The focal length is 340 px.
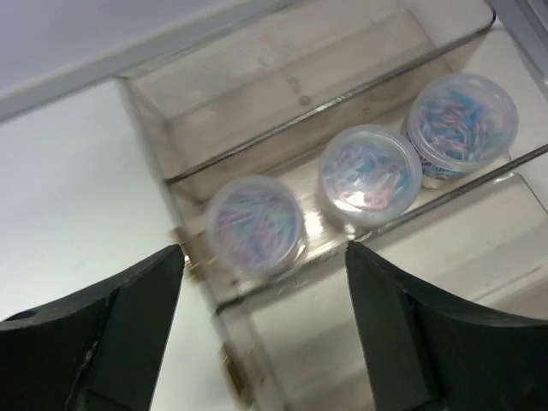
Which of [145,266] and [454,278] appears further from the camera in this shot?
[454,278]

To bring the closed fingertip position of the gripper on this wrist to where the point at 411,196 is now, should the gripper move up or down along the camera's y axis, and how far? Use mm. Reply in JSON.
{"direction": "up", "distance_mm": 26}

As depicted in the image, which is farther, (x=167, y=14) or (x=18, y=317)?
(x=167, y=14)

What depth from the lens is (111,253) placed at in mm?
257

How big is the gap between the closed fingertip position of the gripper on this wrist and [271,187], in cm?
5.8

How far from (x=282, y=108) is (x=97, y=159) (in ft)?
0.52

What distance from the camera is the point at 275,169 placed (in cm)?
25.7

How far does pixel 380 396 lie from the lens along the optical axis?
104mm

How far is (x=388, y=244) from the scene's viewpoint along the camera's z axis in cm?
23.8

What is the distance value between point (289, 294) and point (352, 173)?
0.10 meters

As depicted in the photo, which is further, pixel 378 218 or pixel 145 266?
pixel 378 218

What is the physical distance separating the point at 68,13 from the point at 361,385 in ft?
1.15

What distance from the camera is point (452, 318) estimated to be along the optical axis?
68 mm

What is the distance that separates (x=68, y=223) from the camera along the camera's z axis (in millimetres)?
266

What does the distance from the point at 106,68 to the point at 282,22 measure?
0.17 m

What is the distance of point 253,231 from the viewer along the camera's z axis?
0.637ft

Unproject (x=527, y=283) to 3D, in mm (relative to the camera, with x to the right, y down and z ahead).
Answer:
(169, 51, 225)

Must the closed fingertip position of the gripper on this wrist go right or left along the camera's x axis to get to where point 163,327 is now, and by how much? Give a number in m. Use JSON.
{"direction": "left", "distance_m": 0.036}

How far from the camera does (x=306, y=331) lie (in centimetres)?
23.2

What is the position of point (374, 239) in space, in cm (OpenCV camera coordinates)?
(7.0, 2.2, 24.0)

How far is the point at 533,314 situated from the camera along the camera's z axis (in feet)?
0.72

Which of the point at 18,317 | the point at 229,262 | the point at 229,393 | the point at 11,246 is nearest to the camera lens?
the point at 18,317

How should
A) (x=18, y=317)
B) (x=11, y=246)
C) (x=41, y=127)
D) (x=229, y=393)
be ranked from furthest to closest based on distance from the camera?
(x=41, y=127) > (x=11, y=246) > (x=229, y=393) > (x=18, y=317)

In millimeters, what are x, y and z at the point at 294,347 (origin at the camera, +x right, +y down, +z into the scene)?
(13, 95, 231)

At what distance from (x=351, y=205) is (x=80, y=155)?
226mm

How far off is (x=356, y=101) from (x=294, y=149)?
0.06m

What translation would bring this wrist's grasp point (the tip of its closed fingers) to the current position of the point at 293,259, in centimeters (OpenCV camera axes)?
(1.6, 1.1, 4.9)
